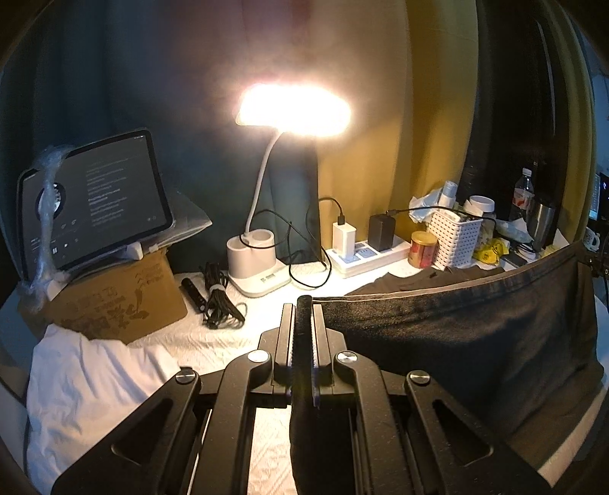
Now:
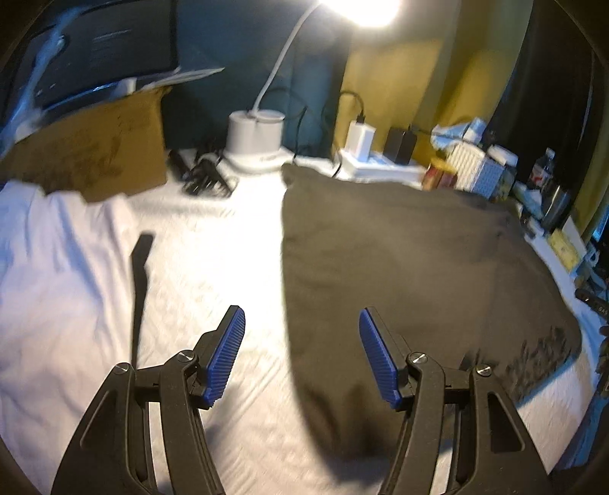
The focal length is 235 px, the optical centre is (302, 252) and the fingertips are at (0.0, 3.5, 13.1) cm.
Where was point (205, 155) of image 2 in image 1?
[214, 286]
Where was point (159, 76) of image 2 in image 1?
[160, 235]
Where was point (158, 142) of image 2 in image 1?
[174, 288]
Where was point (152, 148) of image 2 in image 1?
[170, 293]
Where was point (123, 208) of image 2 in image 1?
[165, 357]
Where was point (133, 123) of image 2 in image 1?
[149, 277]
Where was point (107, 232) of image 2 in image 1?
[156, 374]
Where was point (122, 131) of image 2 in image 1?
[142, 285]
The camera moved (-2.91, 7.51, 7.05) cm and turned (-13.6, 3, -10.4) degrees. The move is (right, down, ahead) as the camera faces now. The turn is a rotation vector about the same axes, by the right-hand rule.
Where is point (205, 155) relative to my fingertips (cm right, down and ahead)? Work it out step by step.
In image 1: (214, 286)
Lens distortion: too large to triangulate
Depth by eye ≈ 28.3 cm
Right of the camera ≈ -13.3 cm
Down from the camera ≈ -13.2 cm
From the fingertips = (right, down, depth) - fingertips = (-13.3, -13.2, 28.3) - (0.0, 3.5, 13.1) = (-13.3, -16.7, 15.2) cm
Between the fingers? no
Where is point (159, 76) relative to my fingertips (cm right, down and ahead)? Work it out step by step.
In image 1: (160, 235)
Lens distortion: too large to triangulate
Depth by eye ≈ 15.9 cm
Right of the camera ≈ -15.1 cm
Down from the camera ≈ -18.6 cm
From the fingertips = (right, down, depth) - fingertips = (-15.1, -18.6, 15.9) - (0.0, 3.5, 13.1) = (-15.1, -22.1, 2.8) cm
Between the fingers? no
